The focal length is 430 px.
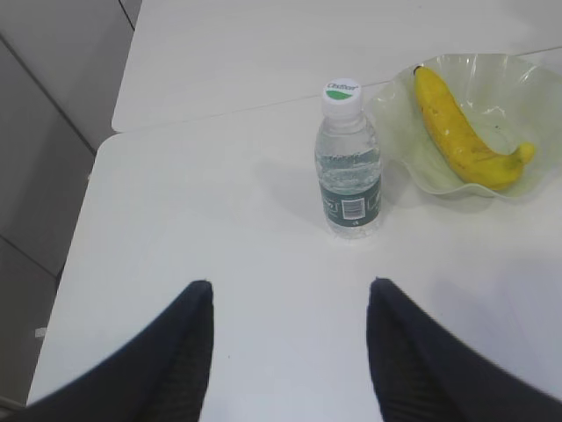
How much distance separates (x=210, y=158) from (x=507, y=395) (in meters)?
0.514

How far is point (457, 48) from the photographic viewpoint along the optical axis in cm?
59.3

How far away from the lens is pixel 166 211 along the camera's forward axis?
51.8 cm

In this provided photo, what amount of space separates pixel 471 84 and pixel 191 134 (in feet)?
1.181

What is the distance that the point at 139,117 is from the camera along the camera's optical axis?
2.106 feet

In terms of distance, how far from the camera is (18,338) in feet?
3.331

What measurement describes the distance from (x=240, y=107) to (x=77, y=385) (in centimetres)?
56.1

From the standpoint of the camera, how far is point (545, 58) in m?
0.546

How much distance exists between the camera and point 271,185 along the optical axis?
1.673 feet

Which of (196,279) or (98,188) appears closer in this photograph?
(196,279)

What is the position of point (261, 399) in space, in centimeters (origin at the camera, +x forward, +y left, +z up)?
(36.6, 1.7, -17.0)

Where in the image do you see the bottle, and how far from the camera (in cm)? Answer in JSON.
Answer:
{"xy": [349, 162], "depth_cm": 36.1}

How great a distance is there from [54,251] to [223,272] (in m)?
0.938

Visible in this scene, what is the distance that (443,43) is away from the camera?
0.605m

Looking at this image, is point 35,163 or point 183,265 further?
point 35,163

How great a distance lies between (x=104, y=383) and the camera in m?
0.071

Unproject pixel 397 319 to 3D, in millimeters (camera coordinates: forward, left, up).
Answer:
(94, -25, -27)

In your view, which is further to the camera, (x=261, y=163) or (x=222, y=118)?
(x=222, y=118)
